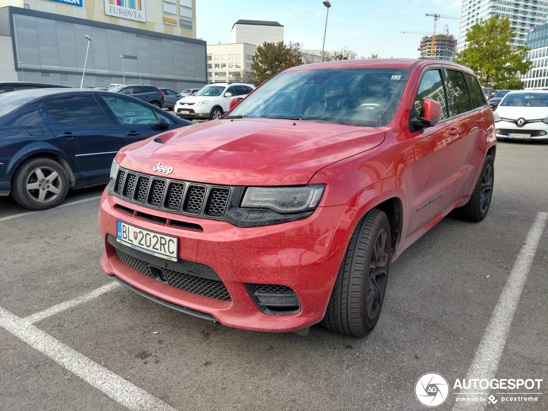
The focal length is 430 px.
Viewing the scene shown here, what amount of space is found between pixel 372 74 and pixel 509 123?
10.9m

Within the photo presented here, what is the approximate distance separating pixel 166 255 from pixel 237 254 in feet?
1.42

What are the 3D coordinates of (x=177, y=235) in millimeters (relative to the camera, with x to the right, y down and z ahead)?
(-496, 155, 2219)

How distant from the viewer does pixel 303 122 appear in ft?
10.2

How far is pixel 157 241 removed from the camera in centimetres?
230

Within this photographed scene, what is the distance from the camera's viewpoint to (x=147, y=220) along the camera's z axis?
7.84 feet

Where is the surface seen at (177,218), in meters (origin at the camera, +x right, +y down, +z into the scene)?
(-0.50, 0.07, 2.25)

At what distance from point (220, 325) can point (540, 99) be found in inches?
546

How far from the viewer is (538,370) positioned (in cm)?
231

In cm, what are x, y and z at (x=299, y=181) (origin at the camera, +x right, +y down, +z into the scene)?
(13, -12, 214)

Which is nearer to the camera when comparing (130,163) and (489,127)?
(130,163)

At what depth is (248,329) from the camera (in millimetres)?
2178

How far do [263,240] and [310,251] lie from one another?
0.23m

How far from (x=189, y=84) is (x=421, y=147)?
2689 inches

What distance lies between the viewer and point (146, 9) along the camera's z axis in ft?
198

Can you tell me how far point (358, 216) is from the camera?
2.27m

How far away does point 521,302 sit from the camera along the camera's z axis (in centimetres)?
308

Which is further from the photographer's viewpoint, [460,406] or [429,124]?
[429,124]

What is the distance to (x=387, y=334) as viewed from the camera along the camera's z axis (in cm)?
265

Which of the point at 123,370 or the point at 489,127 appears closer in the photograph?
the point at 123,370

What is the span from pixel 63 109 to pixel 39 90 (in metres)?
0.71

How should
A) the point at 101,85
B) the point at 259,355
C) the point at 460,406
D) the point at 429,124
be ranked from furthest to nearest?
the point at 101,85 > the point at 429,124 > the point at 259,355 > the point at 460,406

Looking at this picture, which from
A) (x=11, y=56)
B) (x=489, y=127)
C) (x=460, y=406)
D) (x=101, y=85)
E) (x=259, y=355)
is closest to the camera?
(x=460, y=406)
